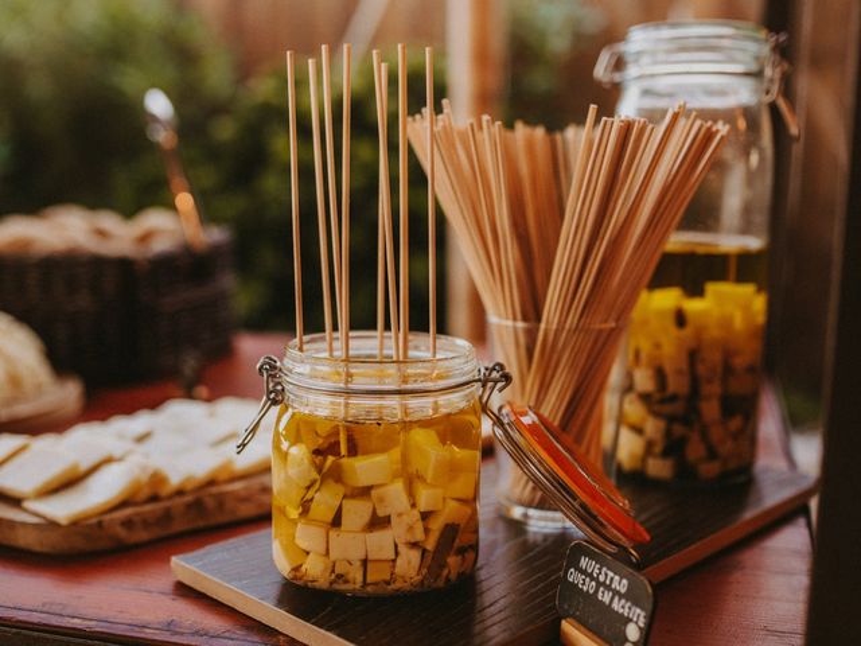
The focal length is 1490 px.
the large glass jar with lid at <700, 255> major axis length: 0.279 m
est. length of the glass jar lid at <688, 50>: 0.106 m
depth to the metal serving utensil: 1.350 m
